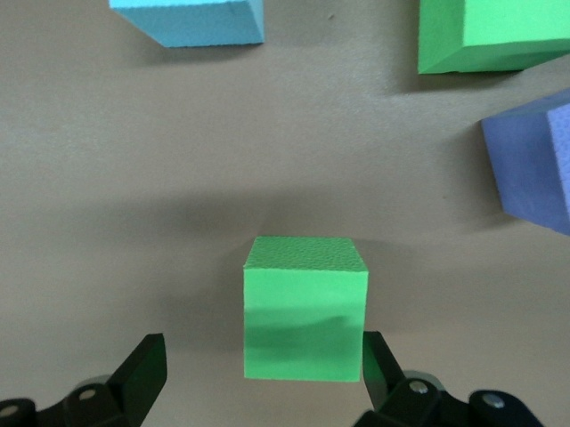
Query: Move the end effector until it points at the block seen at x=468, y=36 — how far in each direction, sideways and vertical, in centimeters? Reply in plain English.
Result: To center the block seen at x=468, y=36 on the tool axis, the gripper moves 8.6 cm to the right and 13.6 cm up.
Query: The blue foam cube seen at x=527, y=137 - right of the hand or not?
Result: yes
Query: how far to the small matte green foam cube seen at x=305, y=284 from the fingertips
(in centimeters) Reply in plain English.
Result: The distance separating the small matte green foam cube seen at x=305, y=284 from the fingertips is 3.3 cm.
